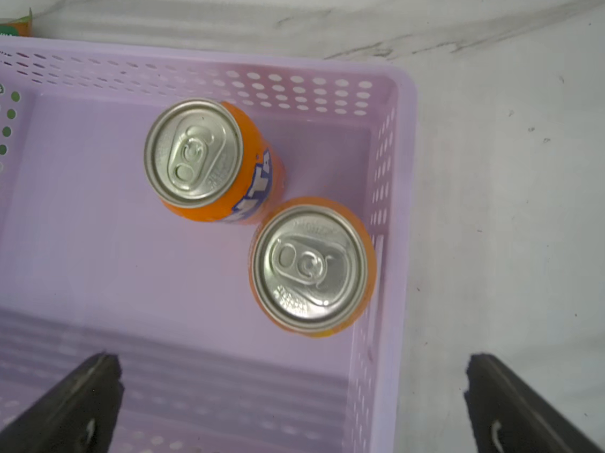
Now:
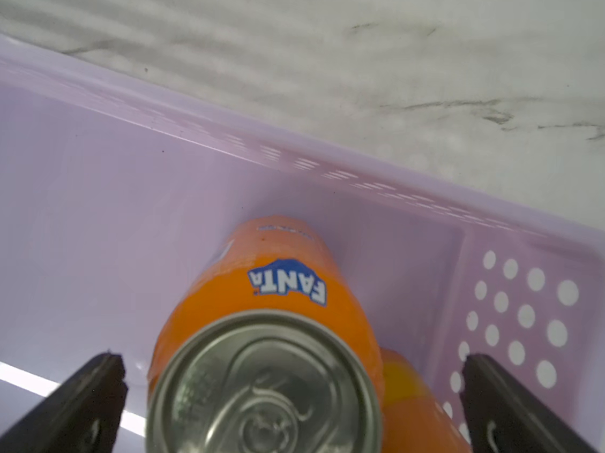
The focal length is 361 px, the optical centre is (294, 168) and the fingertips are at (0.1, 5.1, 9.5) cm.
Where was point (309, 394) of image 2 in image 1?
[211, 134]
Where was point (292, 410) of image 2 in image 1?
[204, 142]
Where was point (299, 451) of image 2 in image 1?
[207, 157]
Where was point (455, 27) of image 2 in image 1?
[343, 7]
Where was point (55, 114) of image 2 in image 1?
[111, 110]
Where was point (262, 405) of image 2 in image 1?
[190, 140]
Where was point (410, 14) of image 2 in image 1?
[313, 6]
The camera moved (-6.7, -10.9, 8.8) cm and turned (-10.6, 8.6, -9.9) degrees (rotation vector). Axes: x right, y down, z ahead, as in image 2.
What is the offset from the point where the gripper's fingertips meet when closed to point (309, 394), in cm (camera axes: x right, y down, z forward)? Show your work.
Same point in image 1: (211, 134)
Lens distortion: small
With the camera's turn undone = (211, 134) rotated by (10.6, -8.6, 9.9) degrees = (161, 41)
Disparity in y = 41 - 394 = -353 px
Pixels from centre = 41 - 168 = -127 px
Depth = (focal length · move down - pixels from centre · move ahead) / disparity = (361 · (-10.9) - (-127) · 8.8) / (-353) = (-3934.9 - (-1117.6)) / (-353) = -2817.3 / (-353) = 8.0 cm
Right of the camera ≈ 0.3 cm
Down from the camera ≈ 4.7 cm
From the fingertips = (right, down, depth) - fingertips = (0.3, 4.7, 8.0) - (0.1, 5.1, 9.5) = (0.2, -0.4, -1.5) cm
Between the fingers? maybe
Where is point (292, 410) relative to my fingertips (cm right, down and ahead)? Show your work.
Same point in image 1: (204, 142)
Lens distortion: small
With the camera's turn undone = (204, 142) rotated by (10.6, -8.6, 9.9) degrees = (152, 49)
Disparity in y = 49 - 410 = -361 px
Pixels from centre = 49 - 168 = -119 px
Depth = (focal length · move down - pixels from centre · move ahead) / disparity = (361 · (-10.9) - (-119) · 8.8) / (-361) = (-3934.9 - (-1047.2)) / (-361) = -2887.7 / (-361) = 8.0 cm
Right of the camera ≈ 0.0 cm
Down from the camera ≈ 5.0 cm
From the fingertips = (right, down, depth) - fingertips = (0.0, 5.0, 8.0) - (0.1, 5.1, 9.5) = (-0.1, -0.1, -1.5) cm
Between the fingers? yes
